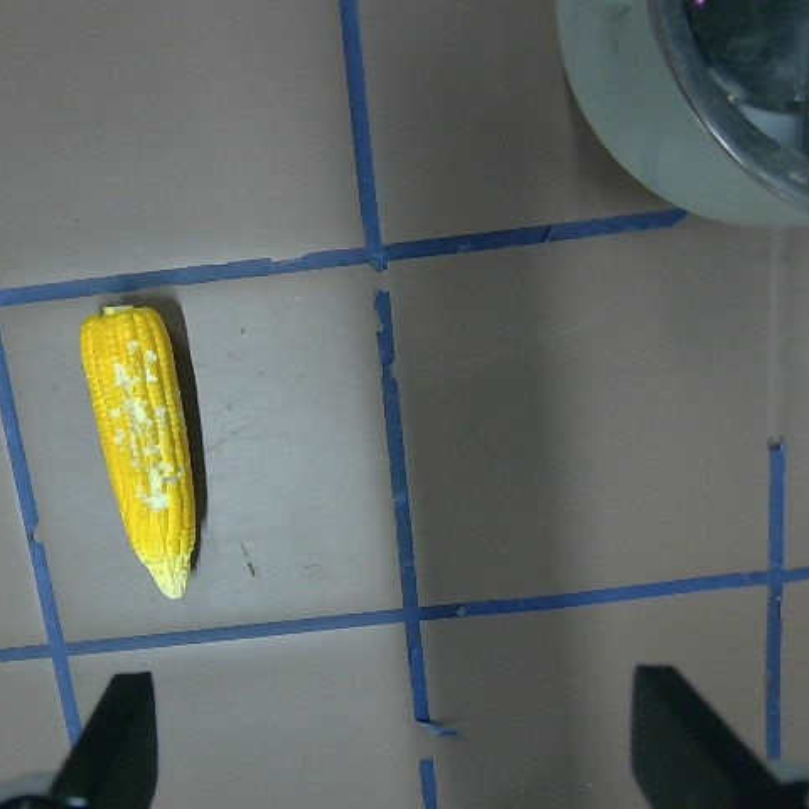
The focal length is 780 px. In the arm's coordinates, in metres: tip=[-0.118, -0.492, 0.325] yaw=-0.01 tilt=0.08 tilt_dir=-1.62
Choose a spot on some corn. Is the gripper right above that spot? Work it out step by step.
Corn: pixel (128, 366)
Where the gripper would land: (351, 400)
Offset right in the image ≈ -0.124 m
Offset up in the image ≈ 0.031 m
Image right, in the arm's axes = (cos(yaw), sin(yaw)) = (cos(-0.01), sin(-0.01)) = (1.000, -0.010)
Image up, in the arm's axes = (-sin(yaw), cos(yaw)) = (0.010, 1.000)
Move = offset right × image right + offset up × image up = -0.124 × (1.000, -0.010) + 0.031 × (0.010, 1.000) = (-0.124, 0.032) m
Goal = tip + move = (-0.118, -0.492) + (-0.124, 0.032) = (-0.242, -0.460) m
Length of the move = √((-0.124)² + 0.032²) = 0.128 m
Lined up (within 0.02 m)? 0.128 ≥ 0.02, so no
